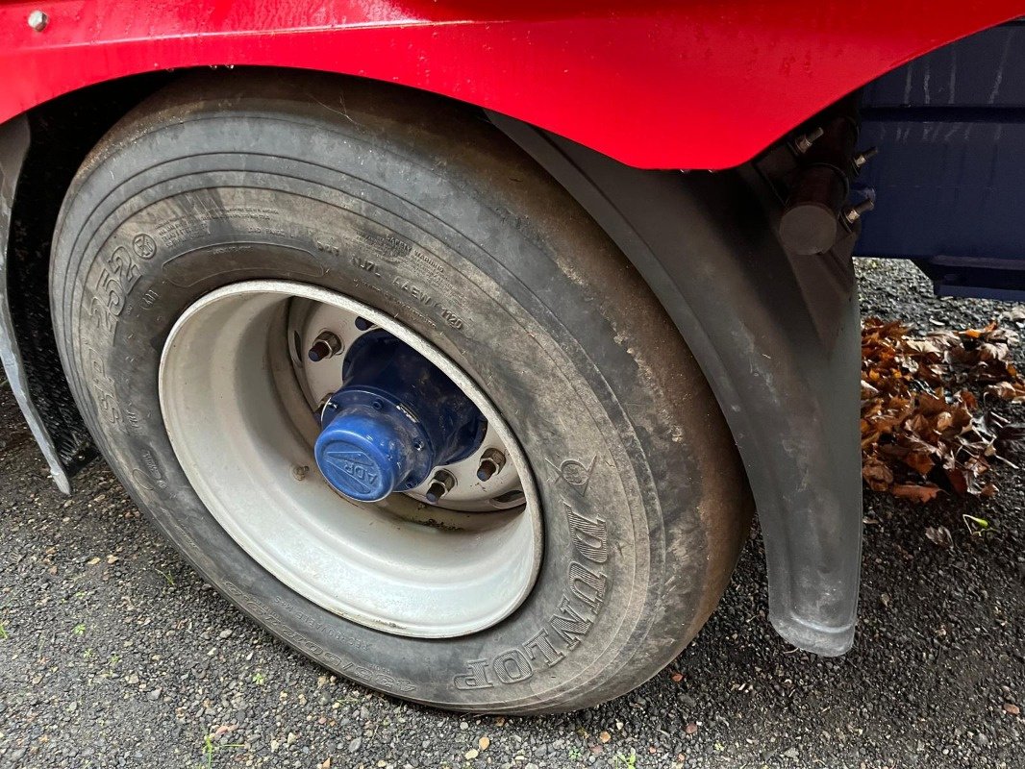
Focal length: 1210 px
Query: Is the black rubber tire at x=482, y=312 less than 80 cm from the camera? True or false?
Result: False.
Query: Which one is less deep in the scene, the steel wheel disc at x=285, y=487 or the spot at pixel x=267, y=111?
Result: The closer one is the spot at pixel x=267, y=111.
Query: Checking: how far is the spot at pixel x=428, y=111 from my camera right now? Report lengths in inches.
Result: Estimated at 55.5 in.
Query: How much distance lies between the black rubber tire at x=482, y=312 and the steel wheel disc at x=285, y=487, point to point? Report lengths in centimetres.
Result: About 63.2 cm.
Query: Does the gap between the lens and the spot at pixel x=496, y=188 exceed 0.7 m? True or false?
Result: True.
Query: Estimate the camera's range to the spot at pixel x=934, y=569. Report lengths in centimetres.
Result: Roughly 214.3 cm from the viewpoint.
